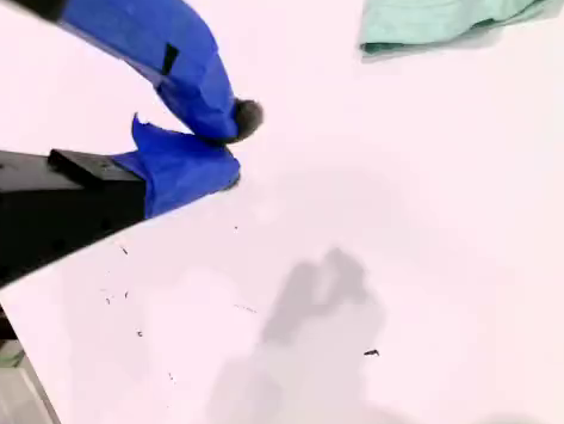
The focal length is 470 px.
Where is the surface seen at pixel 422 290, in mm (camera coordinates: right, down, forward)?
(44, 24, 150)

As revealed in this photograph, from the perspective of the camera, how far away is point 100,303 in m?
0.24

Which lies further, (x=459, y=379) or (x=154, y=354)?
(x=154, y=354)

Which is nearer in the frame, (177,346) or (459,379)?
(459,379)

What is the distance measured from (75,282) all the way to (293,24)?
0.18m

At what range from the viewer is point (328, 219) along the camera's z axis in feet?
0.57

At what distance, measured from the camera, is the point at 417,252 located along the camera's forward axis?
153mm

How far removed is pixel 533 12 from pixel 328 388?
5.32 inches

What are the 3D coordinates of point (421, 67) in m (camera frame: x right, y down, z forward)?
(0.048, -0.050, 0.163)

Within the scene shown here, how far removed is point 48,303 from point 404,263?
206 mm

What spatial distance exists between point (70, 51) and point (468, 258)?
26.4 centimetres

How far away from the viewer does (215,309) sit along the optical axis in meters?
0.20

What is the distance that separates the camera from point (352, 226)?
16.9 cm

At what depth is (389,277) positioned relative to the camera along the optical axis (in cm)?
15.7

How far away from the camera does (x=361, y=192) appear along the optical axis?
169 mm

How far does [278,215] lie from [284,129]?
36mm

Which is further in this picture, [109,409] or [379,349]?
[109,409]

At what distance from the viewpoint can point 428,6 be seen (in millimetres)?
162

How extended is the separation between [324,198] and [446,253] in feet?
0.16

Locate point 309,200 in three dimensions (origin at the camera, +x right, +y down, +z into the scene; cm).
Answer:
(1.0, -0.5, 18.1)

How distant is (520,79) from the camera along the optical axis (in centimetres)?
14.4
